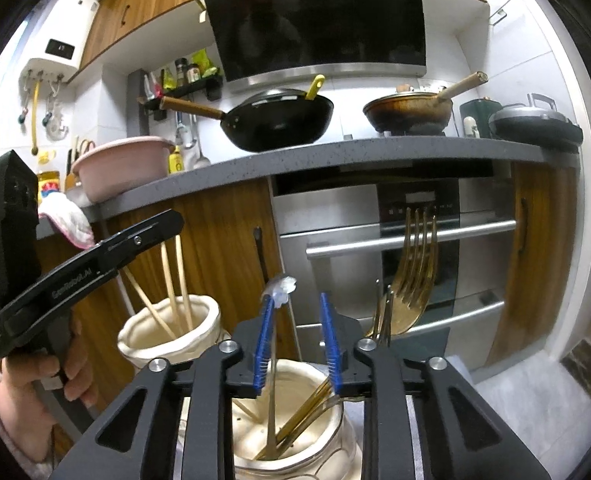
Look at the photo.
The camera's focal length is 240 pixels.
<question>What's the camera's distance to the spot at pixel (243, 413)? Tell me briefly.</question>
<answer>173 millimeters or so.</answer>
<question>What's the camera's distance to the spot at pixel (218, 148)? Tell me briefly.</question>
<answer>973 millimeters or so.</answer>
<question>What's the camera's distance to the spot at pixel (498, 285)? Tell me briefly.</question>
<answer>445 millimeters or so.</answer>
<question>What's the camera's distance to the spot at pixel (225, 264)? Tell me briefly.</question>
<answer>484 millimeters or so.</answer>
<question>What's the camera's distance to the spot at pixel (468, 104)? Tell me briefly.</question>
<answer>688 millimeters or so.</answer>
